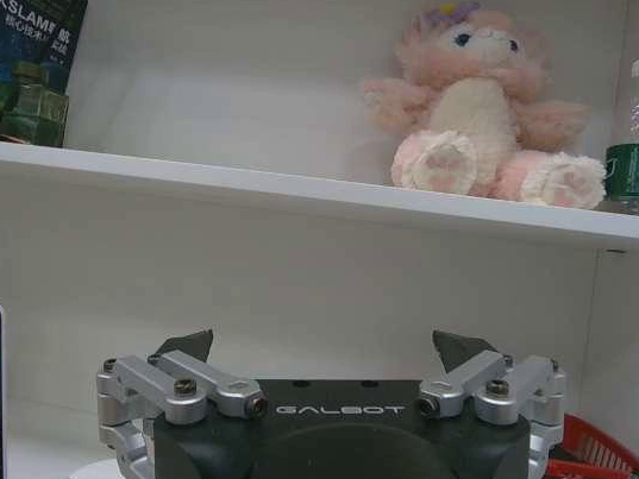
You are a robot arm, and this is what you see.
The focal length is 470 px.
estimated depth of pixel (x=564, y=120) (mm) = 519
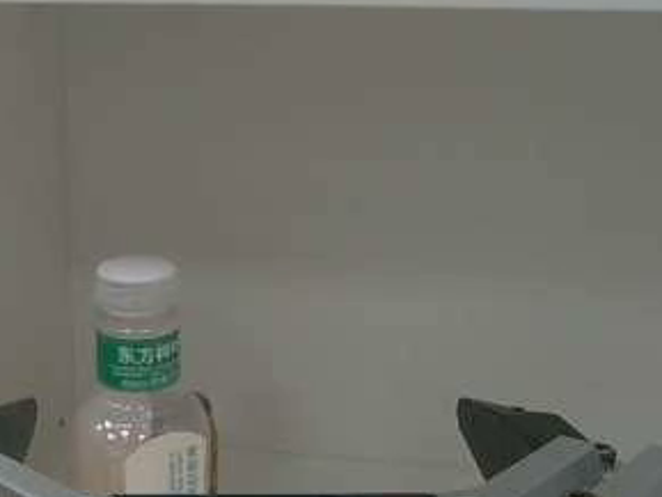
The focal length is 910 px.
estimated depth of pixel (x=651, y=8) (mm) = 346
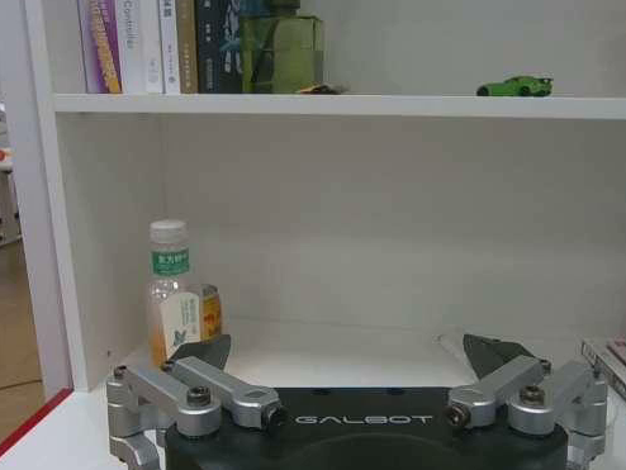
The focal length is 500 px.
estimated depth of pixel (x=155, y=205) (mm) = 746
